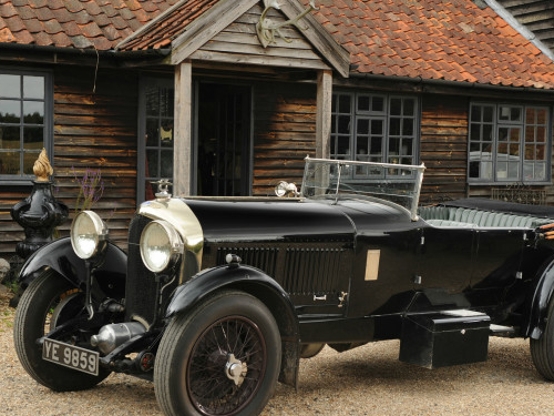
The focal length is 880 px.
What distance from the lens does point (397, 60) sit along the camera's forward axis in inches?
475

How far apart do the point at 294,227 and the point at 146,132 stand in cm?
612

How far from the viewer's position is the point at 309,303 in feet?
16.8

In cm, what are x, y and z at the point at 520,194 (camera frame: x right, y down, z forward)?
(374, -21, 1343)

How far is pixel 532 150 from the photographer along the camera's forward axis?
1387 centimetres

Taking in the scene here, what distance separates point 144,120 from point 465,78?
4611 millimetres

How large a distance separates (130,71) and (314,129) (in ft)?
8.92

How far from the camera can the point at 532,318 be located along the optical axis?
19.1 ft

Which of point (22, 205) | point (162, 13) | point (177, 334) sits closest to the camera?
point (177, 334)

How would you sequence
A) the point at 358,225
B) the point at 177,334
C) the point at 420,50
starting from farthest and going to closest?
the point at 420,50
the point at 358,225
the point at 177,334

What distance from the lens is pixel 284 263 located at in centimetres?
501

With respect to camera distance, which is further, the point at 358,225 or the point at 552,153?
the point at 552,153

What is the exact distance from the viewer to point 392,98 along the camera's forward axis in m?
12.5

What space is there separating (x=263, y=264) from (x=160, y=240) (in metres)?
0.60

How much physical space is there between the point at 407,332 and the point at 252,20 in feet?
16.5

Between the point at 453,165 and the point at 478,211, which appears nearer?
the point at 478,211

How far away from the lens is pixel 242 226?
4.85 metres

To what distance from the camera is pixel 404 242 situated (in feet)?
17.8

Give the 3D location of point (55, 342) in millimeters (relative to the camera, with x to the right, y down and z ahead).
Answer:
(-1194, 725, 4783)

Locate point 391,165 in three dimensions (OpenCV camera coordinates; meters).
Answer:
(0.75, -0.27, 5.71)

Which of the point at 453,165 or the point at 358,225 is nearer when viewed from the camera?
the point at 358,225

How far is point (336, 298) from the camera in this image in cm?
521

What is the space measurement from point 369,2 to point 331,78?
3509 millimetres
